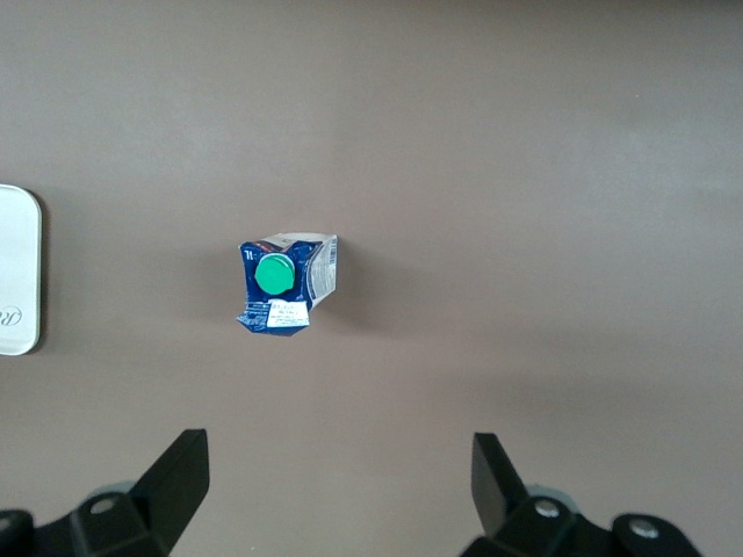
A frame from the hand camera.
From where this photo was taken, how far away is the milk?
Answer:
36.7 cm
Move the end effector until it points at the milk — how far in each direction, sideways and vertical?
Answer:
Left by 6.3 cm; up by 3.2 cm
